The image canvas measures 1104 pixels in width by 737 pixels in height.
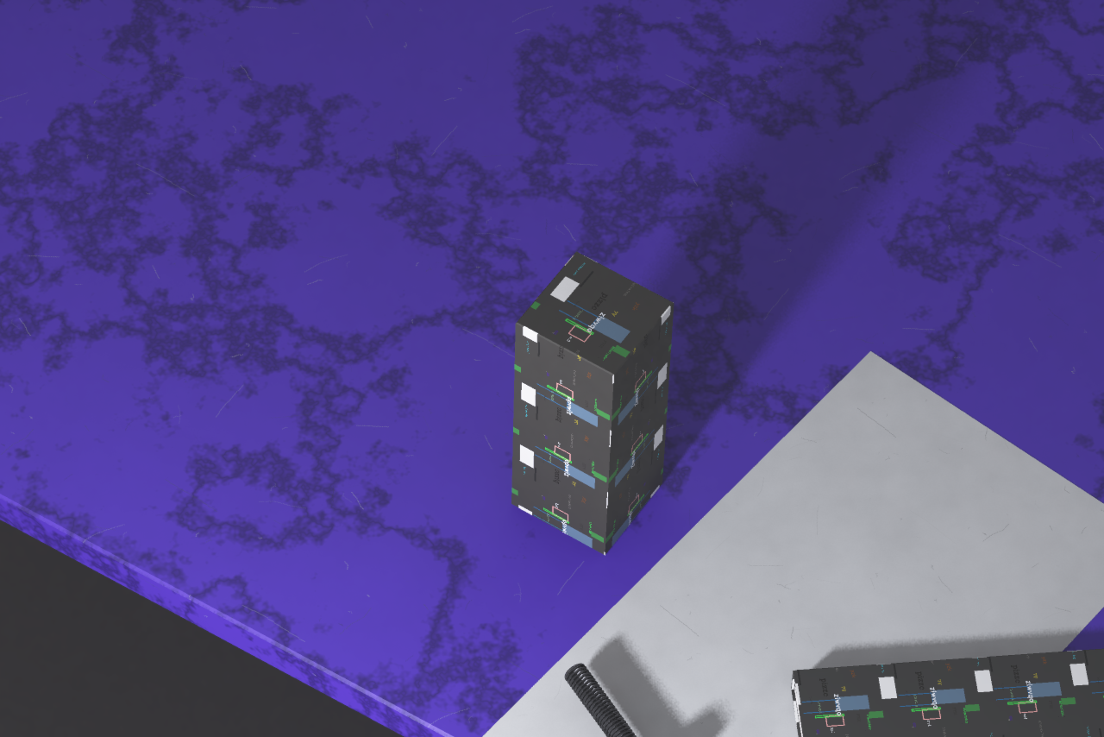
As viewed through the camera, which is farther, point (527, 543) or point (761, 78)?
point (761, 78)

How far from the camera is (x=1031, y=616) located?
3211mm

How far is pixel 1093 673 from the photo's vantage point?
316.0cm

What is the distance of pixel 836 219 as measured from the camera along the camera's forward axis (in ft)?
11.180

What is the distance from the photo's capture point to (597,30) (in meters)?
3.507

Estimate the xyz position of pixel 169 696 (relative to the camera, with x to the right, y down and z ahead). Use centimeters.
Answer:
(-32.3, 27.7, 417.4)

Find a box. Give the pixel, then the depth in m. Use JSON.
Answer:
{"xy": [591, 401], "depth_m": 3.113}

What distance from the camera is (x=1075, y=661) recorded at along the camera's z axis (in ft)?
10.384

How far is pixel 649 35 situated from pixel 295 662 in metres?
0.579

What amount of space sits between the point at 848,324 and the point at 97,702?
1.051 meters

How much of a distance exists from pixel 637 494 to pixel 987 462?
0.787 feet

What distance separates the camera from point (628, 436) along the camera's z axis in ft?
10.364

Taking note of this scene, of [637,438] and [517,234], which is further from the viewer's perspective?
[517,234]

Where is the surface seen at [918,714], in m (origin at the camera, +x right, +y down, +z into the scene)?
(0.233, 0.219, 3.139)

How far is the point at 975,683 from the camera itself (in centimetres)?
315.4

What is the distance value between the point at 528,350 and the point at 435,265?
27.6 centimetres

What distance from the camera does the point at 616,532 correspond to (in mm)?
3231
